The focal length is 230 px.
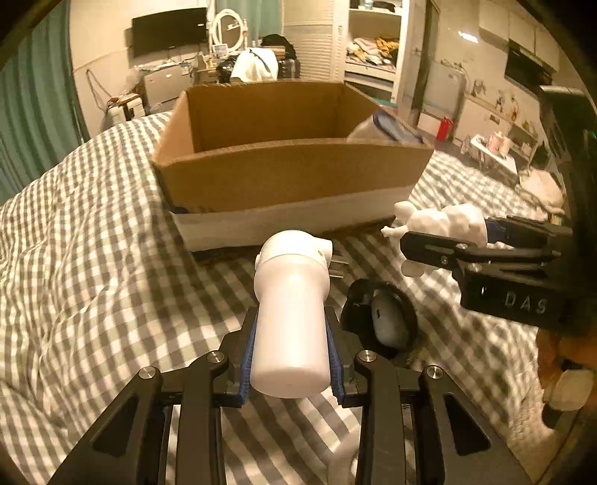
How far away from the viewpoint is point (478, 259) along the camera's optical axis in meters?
0.081

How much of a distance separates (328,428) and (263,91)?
0.349 meters

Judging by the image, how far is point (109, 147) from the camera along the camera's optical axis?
0.956ft

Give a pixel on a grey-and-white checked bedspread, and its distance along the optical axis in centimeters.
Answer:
(93,280), 16.3 centimeters

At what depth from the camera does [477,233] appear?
0.109m

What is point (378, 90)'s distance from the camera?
1.791 meters

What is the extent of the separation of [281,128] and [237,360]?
0.301m

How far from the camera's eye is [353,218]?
8.00 inches

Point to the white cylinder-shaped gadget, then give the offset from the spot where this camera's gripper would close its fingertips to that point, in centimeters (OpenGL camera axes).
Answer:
(290, 317), offset (0.1, 0.9, 3.9)

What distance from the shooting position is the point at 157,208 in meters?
0.226

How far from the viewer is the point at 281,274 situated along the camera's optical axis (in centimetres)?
11.2

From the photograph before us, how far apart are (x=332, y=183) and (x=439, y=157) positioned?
340 mm

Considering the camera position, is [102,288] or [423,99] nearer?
[102,288]

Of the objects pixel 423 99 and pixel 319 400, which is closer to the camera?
pixel 319 400

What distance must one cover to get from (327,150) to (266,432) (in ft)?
0.600

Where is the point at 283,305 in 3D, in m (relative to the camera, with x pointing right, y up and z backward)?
(-0.003, -0.021, -0.098)

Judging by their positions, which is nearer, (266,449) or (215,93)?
(266,449)

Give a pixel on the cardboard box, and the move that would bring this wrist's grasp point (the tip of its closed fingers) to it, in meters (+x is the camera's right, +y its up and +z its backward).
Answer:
(291, 175), offset (0.002, 0.086, -0.011)

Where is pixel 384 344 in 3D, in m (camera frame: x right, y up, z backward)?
(0.062, -0.058, -0.133)

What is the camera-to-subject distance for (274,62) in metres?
0.973
